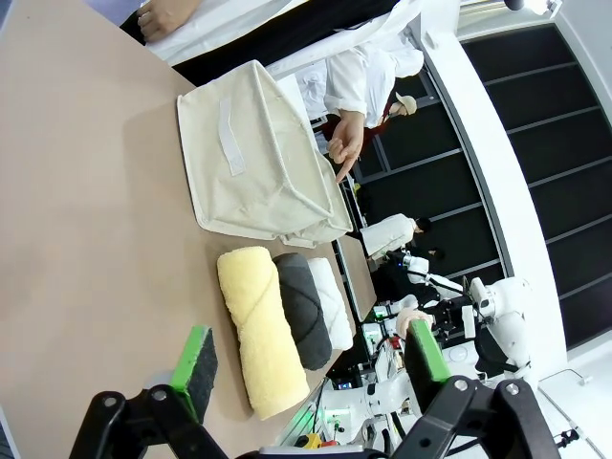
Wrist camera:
[request] i need the depth for the spot at (369, 180)
Give it in m.
[reply] 4.35 metres
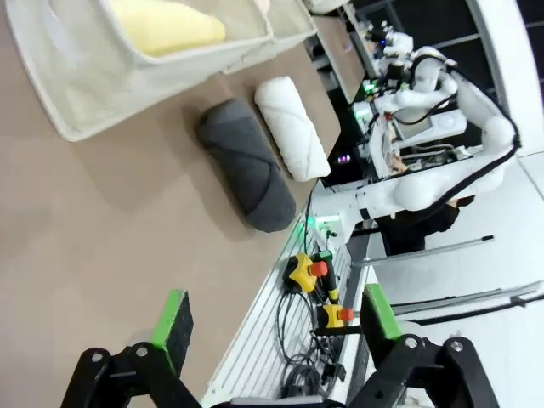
[request] i need the depth for the spot at (472, 109)
Give it in m.
[reply] 0.79 metres
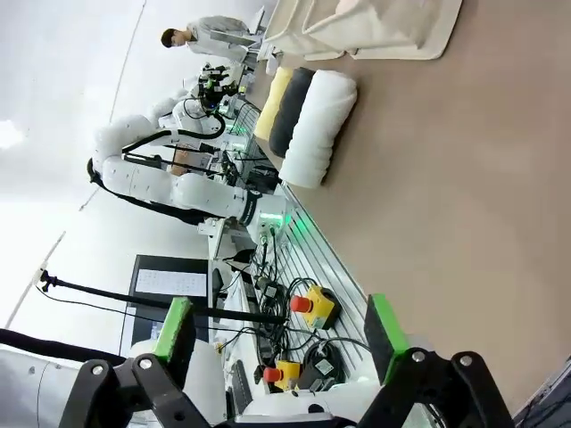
[request] i need the depth for the spot at (555, 308)
Give it in m.
[reply] 0.18 metres
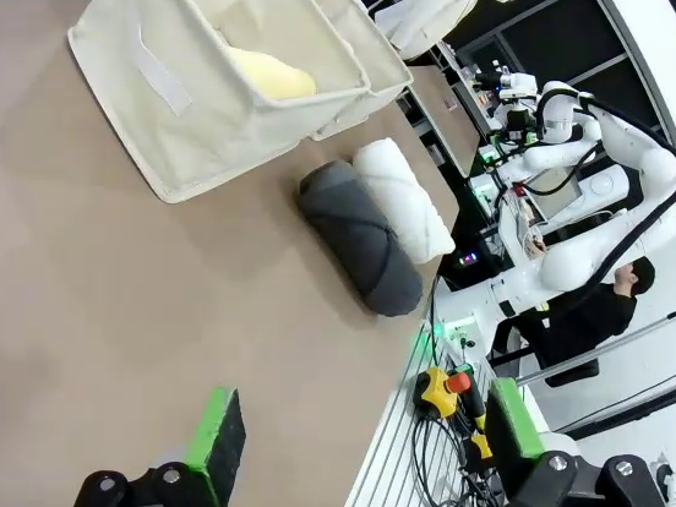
[request] i need the depth for the spot at (39, 408)
Give it in m.
[reply] 0.22 metres
